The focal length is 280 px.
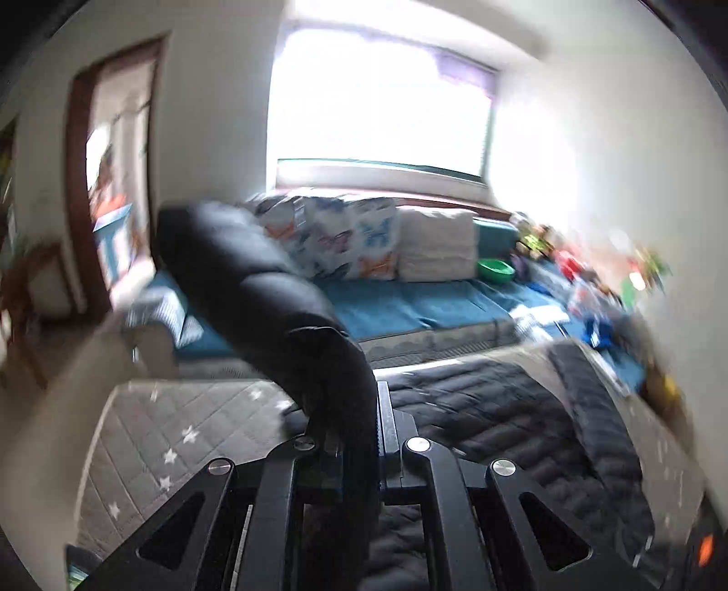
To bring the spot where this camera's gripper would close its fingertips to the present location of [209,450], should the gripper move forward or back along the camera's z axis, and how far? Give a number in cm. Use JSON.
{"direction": "forward", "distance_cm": 18.7}

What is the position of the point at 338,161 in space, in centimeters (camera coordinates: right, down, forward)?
(-22.9, -121.8, 202.9)

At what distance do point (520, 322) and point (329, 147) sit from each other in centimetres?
193.5

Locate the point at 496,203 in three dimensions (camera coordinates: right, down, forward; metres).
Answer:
(1.253, -1.031, 2.328)

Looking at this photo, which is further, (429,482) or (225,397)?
(225,397)

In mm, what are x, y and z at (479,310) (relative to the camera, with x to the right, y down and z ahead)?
(606, -4, 1401)

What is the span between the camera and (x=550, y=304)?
146.4cm

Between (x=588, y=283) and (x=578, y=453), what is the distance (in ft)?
4.875

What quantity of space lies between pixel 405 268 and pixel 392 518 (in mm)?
1500

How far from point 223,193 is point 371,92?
59.99 inches

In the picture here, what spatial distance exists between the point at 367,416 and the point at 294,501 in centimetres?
4.2

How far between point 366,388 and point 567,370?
24.03 inches

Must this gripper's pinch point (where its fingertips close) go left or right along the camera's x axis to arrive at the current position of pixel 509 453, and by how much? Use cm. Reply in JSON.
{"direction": "right", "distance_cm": 20.2}

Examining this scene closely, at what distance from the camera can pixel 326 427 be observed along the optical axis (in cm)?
8.9

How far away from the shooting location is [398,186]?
2.149 m

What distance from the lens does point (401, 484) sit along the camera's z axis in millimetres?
66

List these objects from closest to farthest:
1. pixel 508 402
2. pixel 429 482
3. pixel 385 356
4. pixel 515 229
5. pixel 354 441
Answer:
1. pixel 429 482
2. pixel 354 441
3. pixel 508 402
4. pixel 385 356
5. pixel 515 229

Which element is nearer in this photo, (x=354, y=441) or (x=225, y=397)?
(x=354, y=441)

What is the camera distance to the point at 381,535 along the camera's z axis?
22.0 cm

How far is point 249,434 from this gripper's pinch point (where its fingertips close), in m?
0.318

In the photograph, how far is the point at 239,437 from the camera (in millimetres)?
346

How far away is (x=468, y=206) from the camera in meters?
1.989

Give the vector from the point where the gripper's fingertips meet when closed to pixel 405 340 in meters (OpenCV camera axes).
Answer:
(0.171, 0.093, 1.069)

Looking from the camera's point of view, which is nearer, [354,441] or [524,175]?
[354,441]

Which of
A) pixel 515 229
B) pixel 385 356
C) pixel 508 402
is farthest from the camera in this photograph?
pixel 515 229

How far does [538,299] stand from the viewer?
1510 mm

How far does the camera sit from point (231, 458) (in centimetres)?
31.5
